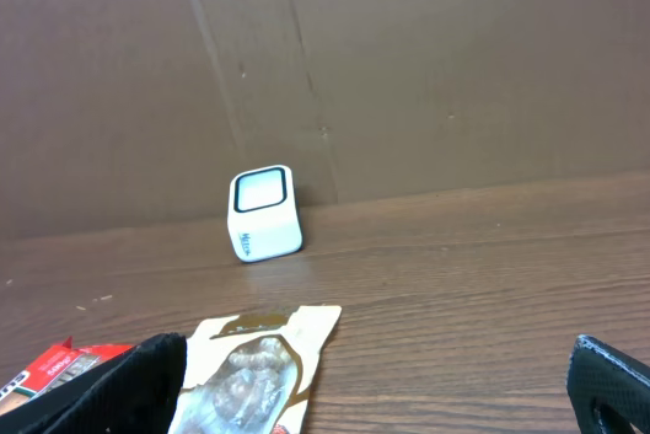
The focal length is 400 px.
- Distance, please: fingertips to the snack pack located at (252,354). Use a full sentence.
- The Euclidean distance from the gripper fingertips to the snack pack located at (252,354) is 276 mm.
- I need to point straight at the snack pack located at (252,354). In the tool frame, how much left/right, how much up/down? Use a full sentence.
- Aligning the claw with the snack pack located at (252,354) in gripper coordinates takes 104 mm to the left and 179 mm down.
